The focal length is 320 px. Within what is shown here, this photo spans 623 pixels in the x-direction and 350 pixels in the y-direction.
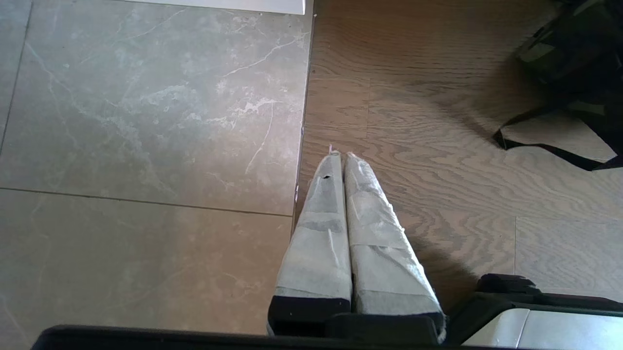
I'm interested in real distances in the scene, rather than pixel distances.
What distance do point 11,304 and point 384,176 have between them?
0.754 meters

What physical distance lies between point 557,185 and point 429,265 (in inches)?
12.02

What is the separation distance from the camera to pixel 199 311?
56.9 cm

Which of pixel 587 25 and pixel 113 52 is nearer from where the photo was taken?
pixel 587 25

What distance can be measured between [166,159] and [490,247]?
25.74 inches

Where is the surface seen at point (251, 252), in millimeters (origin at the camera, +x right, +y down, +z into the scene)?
(-116, 140, 586)

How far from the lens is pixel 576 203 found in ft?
2.001

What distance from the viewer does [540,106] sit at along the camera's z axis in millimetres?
627

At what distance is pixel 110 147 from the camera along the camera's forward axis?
0.606m

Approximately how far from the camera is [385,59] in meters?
0.645

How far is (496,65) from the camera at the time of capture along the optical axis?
64.3 centimetres

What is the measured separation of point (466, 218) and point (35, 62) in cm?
92.8

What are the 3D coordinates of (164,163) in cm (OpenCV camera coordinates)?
(-29.0, -2.8, 60.3)

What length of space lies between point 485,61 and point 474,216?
0.323 metres

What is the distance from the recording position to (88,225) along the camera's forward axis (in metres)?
0.587

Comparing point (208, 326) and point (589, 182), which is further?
point (589, 182)

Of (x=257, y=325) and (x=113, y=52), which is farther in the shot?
(x=113, y=52)

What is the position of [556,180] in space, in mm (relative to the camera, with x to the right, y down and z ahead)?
(485, 7, 615)

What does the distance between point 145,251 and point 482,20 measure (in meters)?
0.826

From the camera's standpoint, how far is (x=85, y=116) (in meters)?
0.614

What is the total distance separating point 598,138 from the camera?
2.047ft
